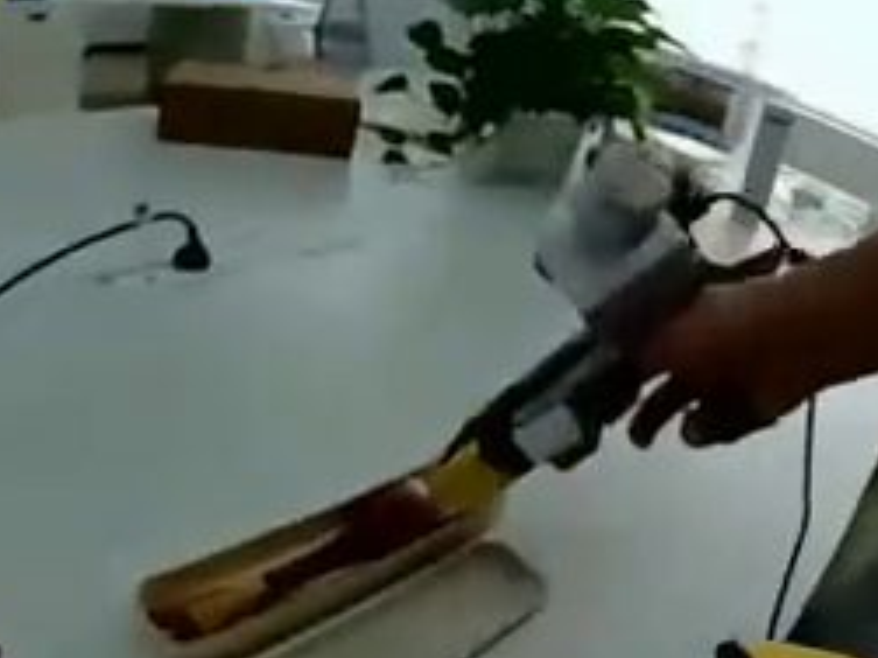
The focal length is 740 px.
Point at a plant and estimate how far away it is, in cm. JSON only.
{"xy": [568, 43], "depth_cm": 104.0}
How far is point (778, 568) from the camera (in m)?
0.445
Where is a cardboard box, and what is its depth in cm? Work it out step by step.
Pixel: (295, 110)
Opposite edges: (158, 105), (357, 113)
Apparent size = sqrt((357 - 158)^2 + (113 - 105)^2) = 199 px
Actual size ≈ 29.9 cm
Distance = focal length * actual size / apparent size = 740 * 29.9 / 199 = 111.2 cm
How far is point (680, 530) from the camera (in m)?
0.472
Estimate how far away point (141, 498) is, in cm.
42.2
